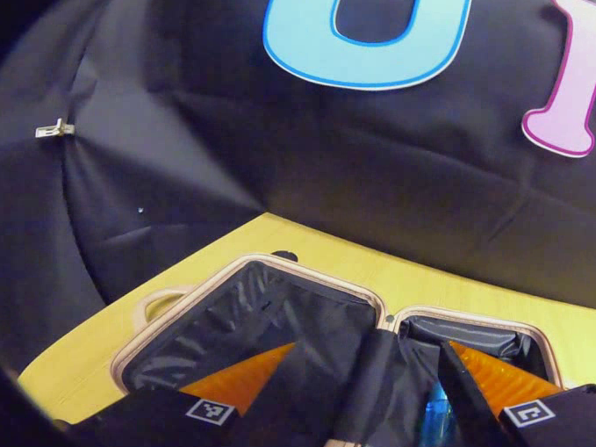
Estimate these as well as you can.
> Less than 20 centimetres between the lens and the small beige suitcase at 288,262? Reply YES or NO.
NO.
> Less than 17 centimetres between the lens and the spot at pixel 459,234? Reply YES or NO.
NO.
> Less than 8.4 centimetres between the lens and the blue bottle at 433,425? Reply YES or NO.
NO.
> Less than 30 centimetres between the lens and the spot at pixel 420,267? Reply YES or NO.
NO.
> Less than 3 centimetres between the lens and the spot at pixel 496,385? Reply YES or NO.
NO.
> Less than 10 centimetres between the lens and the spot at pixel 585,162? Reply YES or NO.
NO.
